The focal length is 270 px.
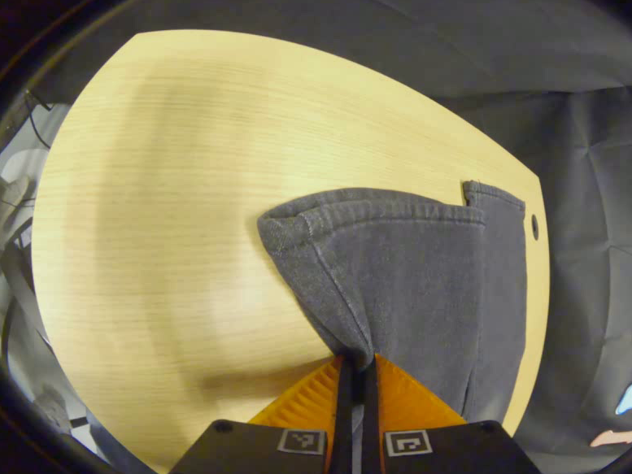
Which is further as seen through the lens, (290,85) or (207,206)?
(290,85)

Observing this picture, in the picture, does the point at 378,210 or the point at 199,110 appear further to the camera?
the point at 378,210

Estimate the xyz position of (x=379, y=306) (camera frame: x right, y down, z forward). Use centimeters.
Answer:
(4.1, 5.2, 16.1)

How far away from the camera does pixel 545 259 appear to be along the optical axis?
1.630 feet

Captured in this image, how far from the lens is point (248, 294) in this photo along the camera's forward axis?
134 millimetres

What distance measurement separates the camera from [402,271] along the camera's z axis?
0.176 meters

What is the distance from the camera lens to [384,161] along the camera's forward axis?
199 mm

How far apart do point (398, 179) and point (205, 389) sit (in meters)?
0.220

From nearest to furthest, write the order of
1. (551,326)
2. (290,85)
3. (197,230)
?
(197,230), (290,85), (551,326)

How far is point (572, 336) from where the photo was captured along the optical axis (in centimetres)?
49.5

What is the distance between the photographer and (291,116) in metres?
0.163

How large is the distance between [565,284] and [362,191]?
3.049 ft

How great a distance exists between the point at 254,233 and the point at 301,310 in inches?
2.24

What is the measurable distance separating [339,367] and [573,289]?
95.2 cm

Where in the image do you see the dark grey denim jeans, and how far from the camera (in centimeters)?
[400,284], 17.3 centimeters

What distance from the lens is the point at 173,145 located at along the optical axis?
122mm

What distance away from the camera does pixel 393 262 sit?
0.172 m

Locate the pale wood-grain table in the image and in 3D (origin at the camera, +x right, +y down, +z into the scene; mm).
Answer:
(164,195), at (-80, -25, 119)

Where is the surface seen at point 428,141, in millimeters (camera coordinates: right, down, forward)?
(114, -116, 239)

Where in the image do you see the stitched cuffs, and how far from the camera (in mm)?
(368, 205), 165 mm
